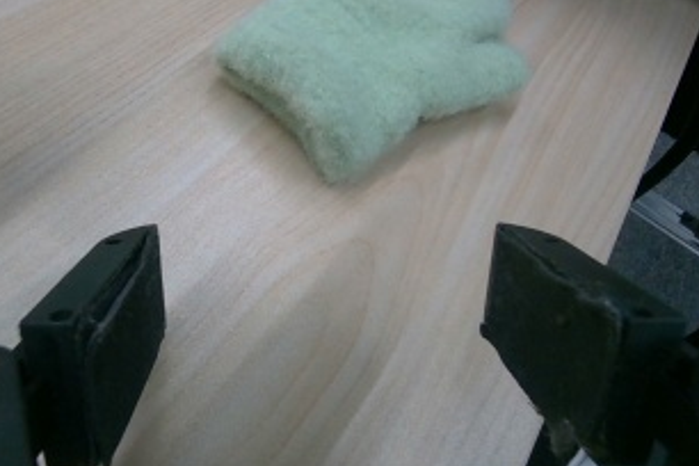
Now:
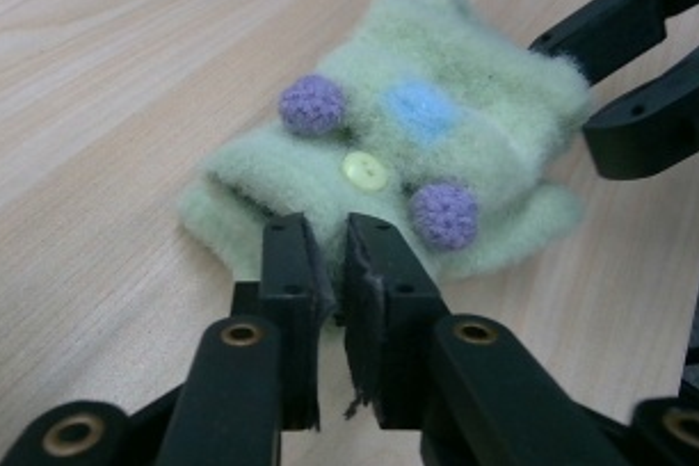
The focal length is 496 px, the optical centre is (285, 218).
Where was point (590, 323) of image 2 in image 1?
[553, 172]
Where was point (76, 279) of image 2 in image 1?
[82, 78]
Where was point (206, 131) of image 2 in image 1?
out of view
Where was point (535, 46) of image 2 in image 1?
moved
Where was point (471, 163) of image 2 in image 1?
moved
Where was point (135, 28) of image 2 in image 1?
out of view
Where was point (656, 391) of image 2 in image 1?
[605, 230]
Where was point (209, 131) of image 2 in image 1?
out of view
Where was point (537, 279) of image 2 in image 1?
[509, 133]
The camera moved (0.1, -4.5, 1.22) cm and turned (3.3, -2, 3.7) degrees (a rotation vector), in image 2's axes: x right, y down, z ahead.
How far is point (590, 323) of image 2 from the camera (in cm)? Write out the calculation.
Match in image 1: (553, 172)
Lens distortion: small
With the camera's turn undone = (553, 172) rotated by (-3.3, 2, -3.7) degrees = (572, 182)
Parallax in y = 182 - 323 = -141 px
Pixels from centre = 182 - 218 = -36 px
Depth = (focal length · move down - pixels from centre · move ahead) / parallax = (496 · (-4.5) - (-36) · 1.22) / (-141) = (-2232 - (-43.92)) / (-141) = -2188.08 / (-141) = 15.5 cm
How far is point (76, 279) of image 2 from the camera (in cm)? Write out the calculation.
Match in image 1: (82, 78)
Lens distortion: small
With the camera's turn undone = (82, 78) rotated by (-3.3, 2, -3.7) degrees = (97, 122)
Parallax in y = 122 - 279 = -157 px
Pixels from centre = 122 - 218 = -96 px
Depth = (focal length · move down - pixels from centre · move ahead) / parallax = (496 · (-4.5) - (-96) · 1.22) / (-157) = (-2232 - (-117.12)) / (-157) = -2114.88 / (-157) = 13.5 cm
